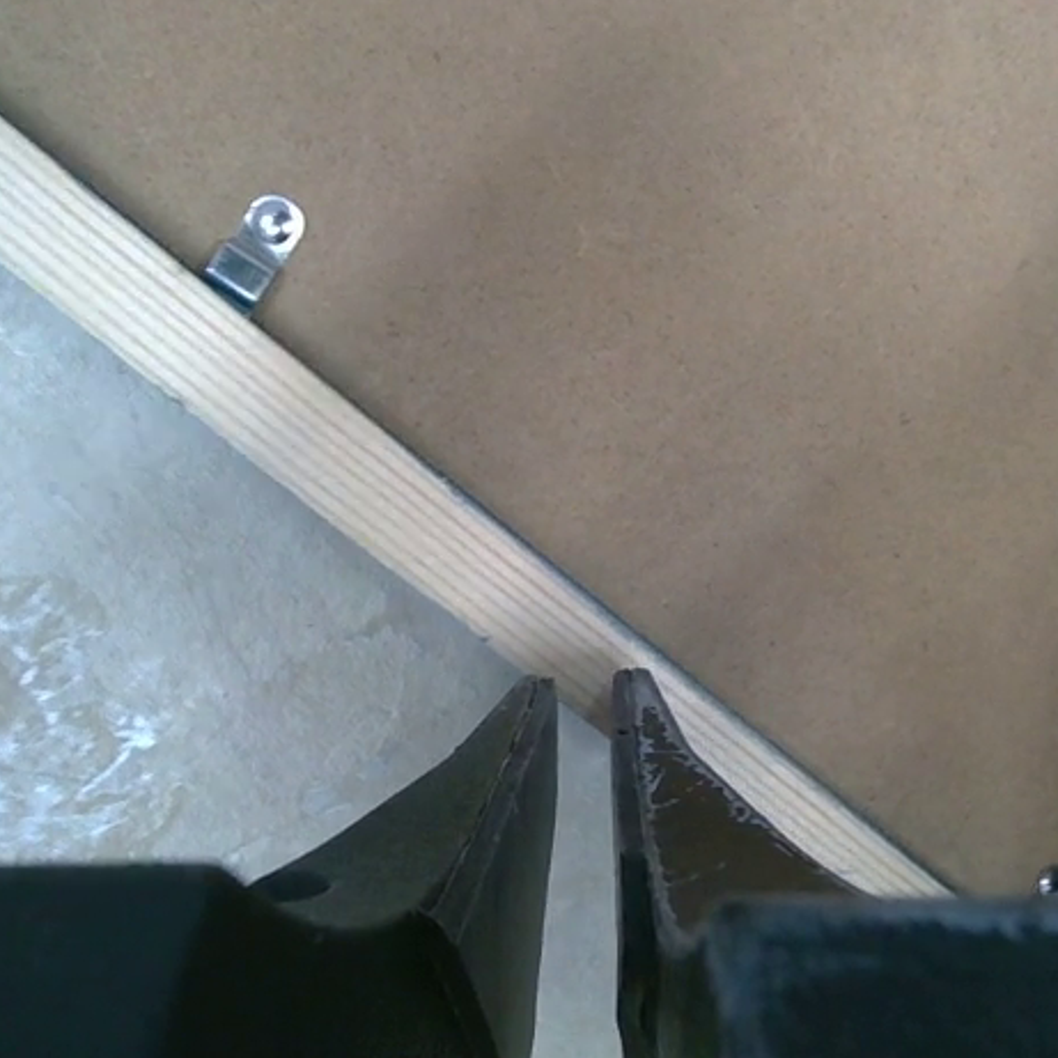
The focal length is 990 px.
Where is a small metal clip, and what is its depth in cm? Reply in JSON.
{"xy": [239, 271], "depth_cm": 14.0}
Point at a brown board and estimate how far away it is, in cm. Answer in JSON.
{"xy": [983, 317], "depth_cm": 16.5}
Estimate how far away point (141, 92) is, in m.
0.135
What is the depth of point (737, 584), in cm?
16.4
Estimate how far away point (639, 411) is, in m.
0.156
